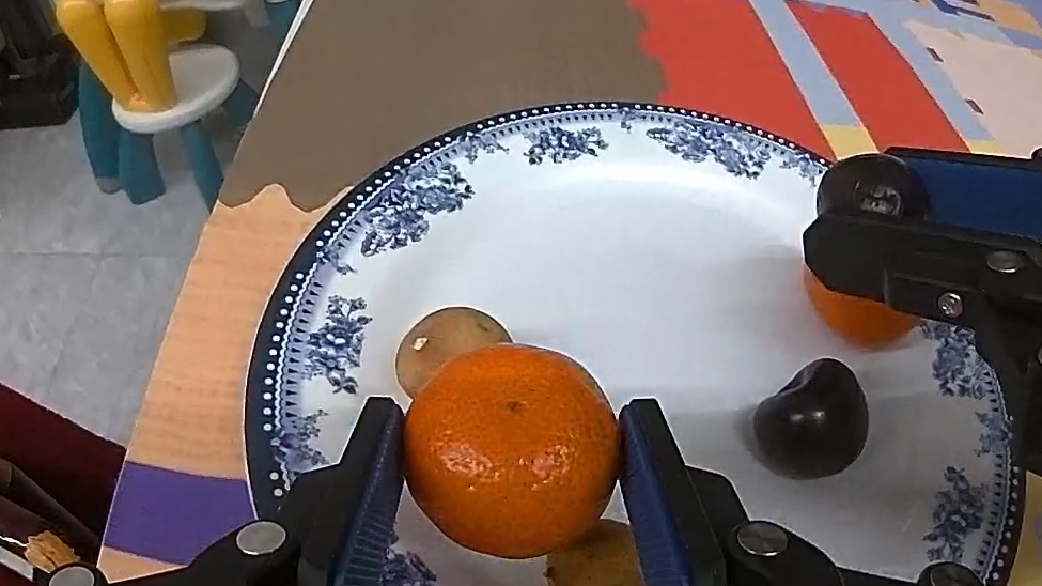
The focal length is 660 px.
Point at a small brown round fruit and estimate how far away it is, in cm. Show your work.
Pixel: (438, 335)
Opposite edges: (395, 370), (490, 315)
Span in pixels = sqrt((490 - 395)^2 + (370 - 315)^2) = 110 px
Actual span: about 2.6 cm
Depth = focal length * actual span / span in pixels = 660 * 2.6 / 110 = 15.6 cm
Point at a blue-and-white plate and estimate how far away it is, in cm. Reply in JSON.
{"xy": [627, 238], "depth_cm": 20.3}
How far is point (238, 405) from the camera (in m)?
0.159
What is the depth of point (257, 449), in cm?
13.9
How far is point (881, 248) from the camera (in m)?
0.115
